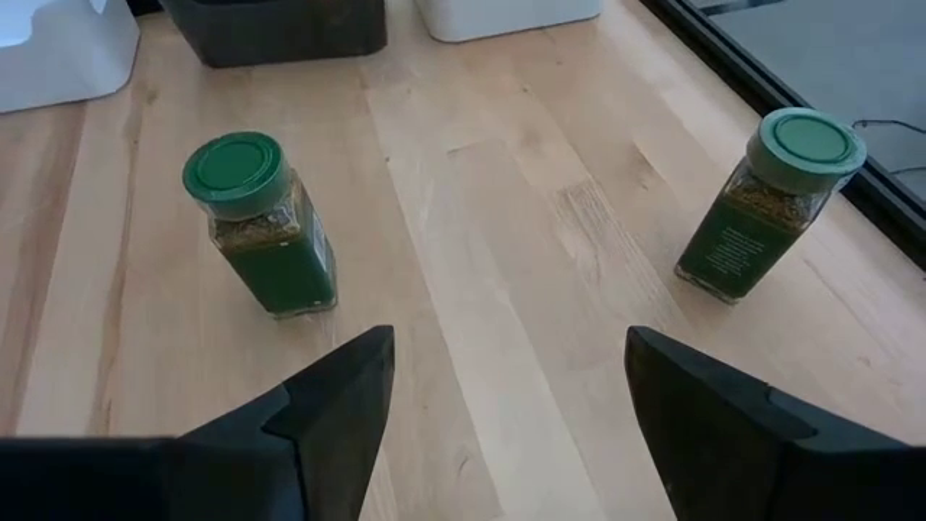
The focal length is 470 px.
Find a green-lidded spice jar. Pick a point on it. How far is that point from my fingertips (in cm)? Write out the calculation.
Where the fingertips would meet: pixel (510, 343), depth ≈ 10.9 cm
Green-lidded spice jar: pixel (802, 161), depth ≈ 20.1 cm
Ahead = object depth - fingertip depth = 20.1 - 10.9 = 9.2 cm
Right of the fingertips ≈ 13.6 cm
Down from the fingertips ≈ -6.3 cm
Straight-line distance = √(ahead² + right² + down²) = √(9.2² + 13.6² + (-6.3)²) = 17.6 cm
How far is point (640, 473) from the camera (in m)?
0.231
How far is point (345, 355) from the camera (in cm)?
8.8
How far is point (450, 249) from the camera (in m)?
0.311
